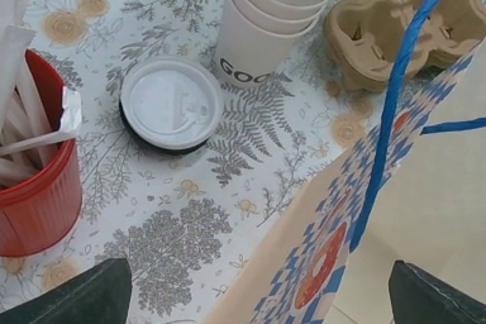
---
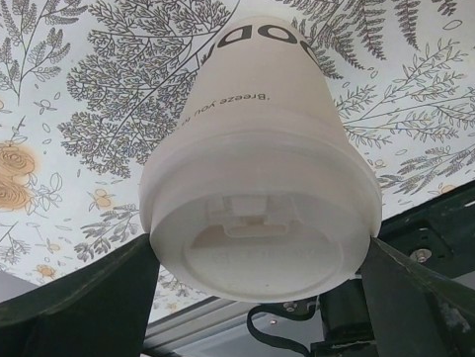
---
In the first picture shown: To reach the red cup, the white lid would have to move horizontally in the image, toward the left.
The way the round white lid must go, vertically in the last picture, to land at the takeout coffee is up.
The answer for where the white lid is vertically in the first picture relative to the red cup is up.
